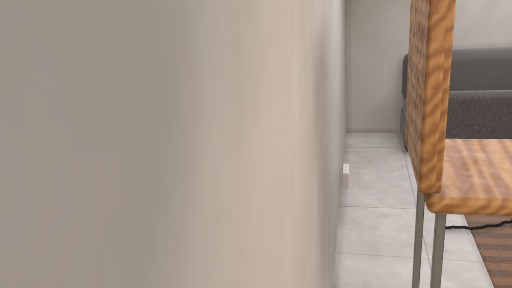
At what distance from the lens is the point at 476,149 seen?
1.377 metres

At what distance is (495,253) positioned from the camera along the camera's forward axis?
2.233 meters

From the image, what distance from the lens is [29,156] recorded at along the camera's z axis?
0.162 metres

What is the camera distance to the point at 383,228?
2535mm

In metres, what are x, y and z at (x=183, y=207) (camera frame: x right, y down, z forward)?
(-0.049, 0.043, 0.306)

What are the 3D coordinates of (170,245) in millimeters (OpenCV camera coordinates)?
(-53, 63, 285)

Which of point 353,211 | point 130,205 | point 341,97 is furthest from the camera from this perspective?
point 341,97

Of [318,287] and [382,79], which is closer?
[318,287]

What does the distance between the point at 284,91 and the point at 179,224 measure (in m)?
0.447

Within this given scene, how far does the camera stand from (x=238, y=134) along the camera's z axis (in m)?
0.444

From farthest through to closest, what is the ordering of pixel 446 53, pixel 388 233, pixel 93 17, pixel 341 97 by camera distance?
1. pixel 341 97
2. pixel 388 233
3. pixel 446 53
4. pixel 93 17

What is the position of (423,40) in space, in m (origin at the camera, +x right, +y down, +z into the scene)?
(0.392, -0.242, 1.067)

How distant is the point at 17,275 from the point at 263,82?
16.86 inches

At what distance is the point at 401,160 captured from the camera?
11.119 feet

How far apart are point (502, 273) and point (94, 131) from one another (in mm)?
2315

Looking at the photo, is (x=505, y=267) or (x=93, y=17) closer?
(x=93, y=17)

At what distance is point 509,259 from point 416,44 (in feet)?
4.926

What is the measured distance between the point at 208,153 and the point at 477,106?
331.8 centimetres

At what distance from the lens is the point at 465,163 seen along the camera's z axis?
4.231ft

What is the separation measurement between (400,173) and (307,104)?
92.26 inches

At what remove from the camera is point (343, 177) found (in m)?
2.603

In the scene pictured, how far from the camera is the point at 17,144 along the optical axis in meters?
0.157

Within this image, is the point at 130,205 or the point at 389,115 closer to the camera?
the point at 130,205
